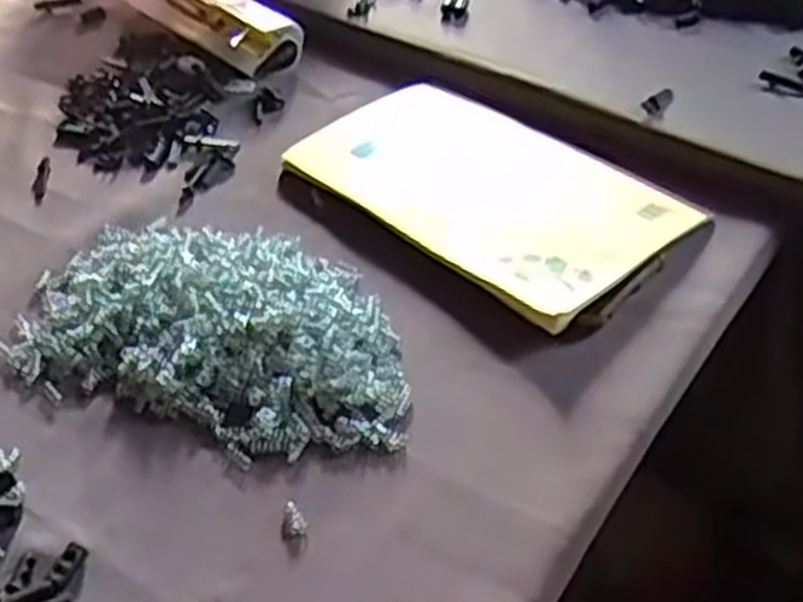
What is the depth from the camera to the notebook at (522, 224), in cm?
55.0
